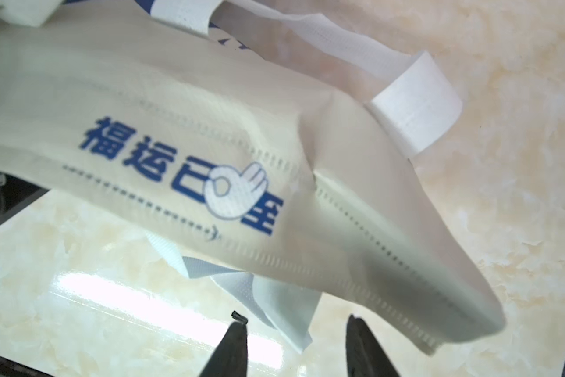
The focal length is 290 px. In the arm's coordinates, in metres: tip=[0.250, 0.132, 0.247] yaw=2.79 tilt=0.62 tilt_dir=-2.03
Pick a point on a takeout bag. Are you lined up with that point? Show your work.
Takeout bag: at (214, 145)
Spot straight below the gripper: (279, 253)
Gap right in the picture ~ -0.025 m
Gap up in the picture ~ 0.054 m
Picture right, in the arm's axes = (cos(yaw), sin(yaw)) = (cos(2.79), sin(2.79)) = (-0.939, 0.344)
Picture up, in the arm's axes = (-sin(yaw), cos(yaw)) = (-0.344, -0.939)
Move = gap right * picture right + gap up * picture up = -0.025 * (-0.939, 0.344) + 0.054 * (-0.344, -0.939) = (0.005, -0.059) m
Goal = tip + move = (0.250, 0.132) + (0.005, -0.059) = (0.255, 0.073) m
Distance to move = sqrt(0.005**2 + (-0.059)**2) = 0.059 m
Lined up (within 0.02 m)? 0.059 >= 0.02, so no
